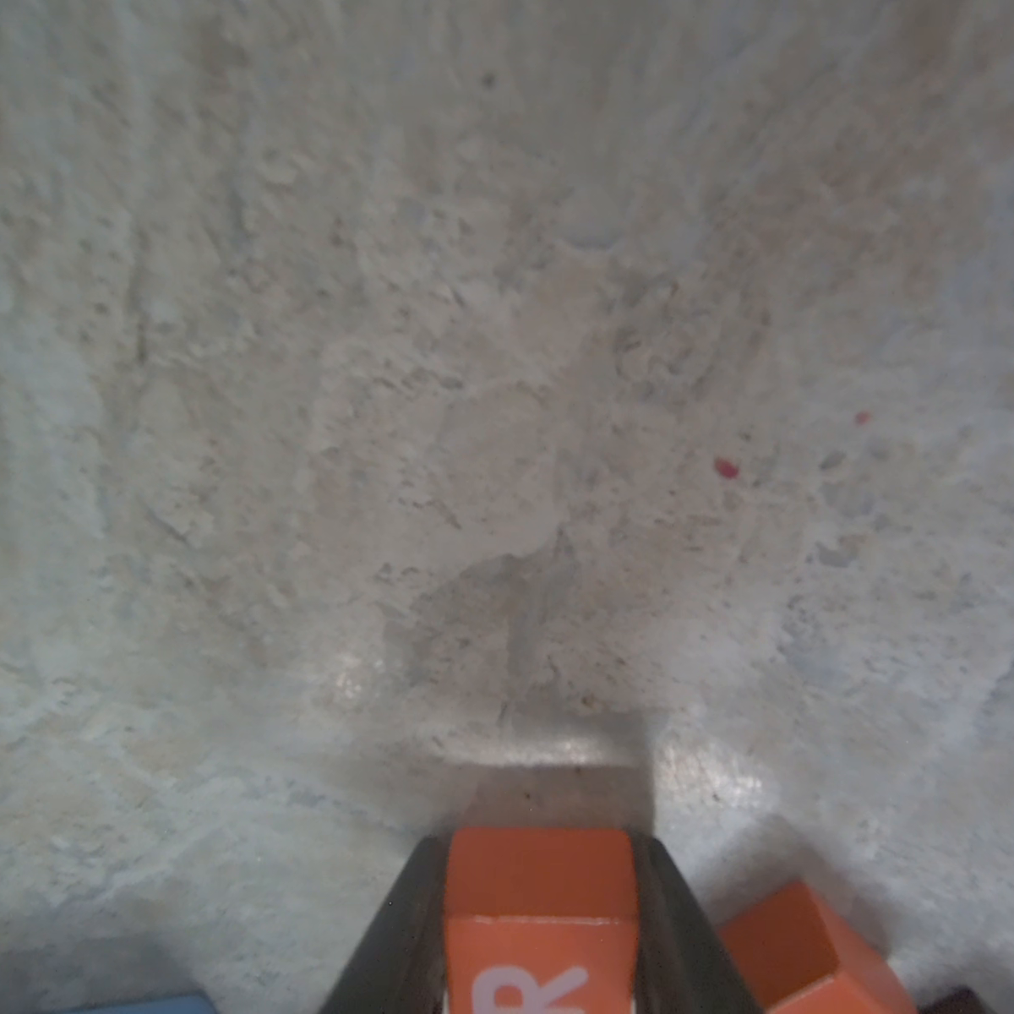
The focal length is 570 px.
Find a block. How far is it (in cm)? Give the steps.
Position in the image: (538, 885)
Edge pixels: (444, 921), (637, 921)
Size in pixels = 637 - 444 = 193 px
Actual size ≈ 2.6 cm
Distance = focal length × actual size / size in pixels = 570 × 2.6 / 193 = 7.7 cm
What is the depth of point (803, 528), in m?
0.074
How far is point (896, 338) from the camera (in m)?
0.066
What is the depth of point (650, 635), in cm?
8.0
